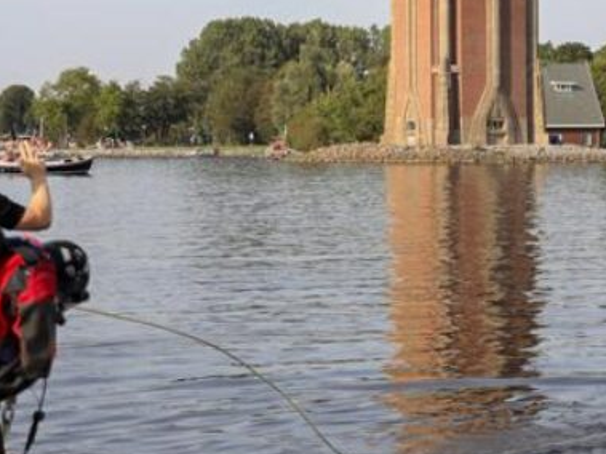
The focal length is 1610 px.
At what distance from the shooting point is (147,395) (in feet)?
73.1

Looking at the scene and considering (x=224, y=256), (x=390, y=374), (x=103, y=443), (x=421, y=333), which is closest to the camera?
(x=103, y=443)

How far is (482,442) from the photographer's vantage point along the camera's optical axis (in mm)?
18349

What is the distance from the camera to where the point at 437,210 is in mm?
72518

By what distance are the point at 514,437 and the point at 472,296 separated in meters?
16.8

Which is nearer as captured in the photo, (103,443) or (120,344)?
(103,443)

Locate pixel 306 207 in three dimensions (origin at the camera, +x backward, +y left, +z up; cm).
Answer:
(-8061, -19, 99)

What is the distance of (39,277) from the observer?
8778mm

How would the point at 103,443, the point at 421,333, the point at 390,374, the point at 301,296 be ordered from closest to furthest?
the point at 103,443
the point at 390,374
the point at 421,333
the point at 301,296

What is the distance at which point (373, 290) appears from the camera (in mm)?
37212

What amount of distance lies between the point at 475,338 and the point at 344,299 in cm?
756

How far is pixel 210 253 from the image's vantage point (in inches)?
2005

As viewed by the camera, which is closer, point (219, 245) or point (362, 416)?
point (362, 416)

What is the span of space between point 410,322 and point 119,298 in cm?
956

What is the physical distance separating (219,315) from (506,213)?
3769 centimetres

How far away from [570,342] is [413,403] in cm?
660

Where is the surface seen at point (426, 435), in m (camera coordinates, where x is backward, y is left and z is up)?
(-18.87, -1.43, -2.43)

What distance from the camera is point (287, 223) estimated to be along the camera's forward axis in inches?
2639

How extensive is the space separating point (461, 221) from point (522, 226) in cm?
424

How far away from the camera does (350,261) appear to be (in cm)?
4599

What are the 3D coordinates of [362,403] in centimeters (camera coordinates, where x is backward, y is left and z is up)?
(-2137, -79, -232)

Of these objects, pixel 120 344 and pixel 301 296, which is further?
pixel 301 296

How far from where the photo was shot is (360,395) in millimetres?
22044
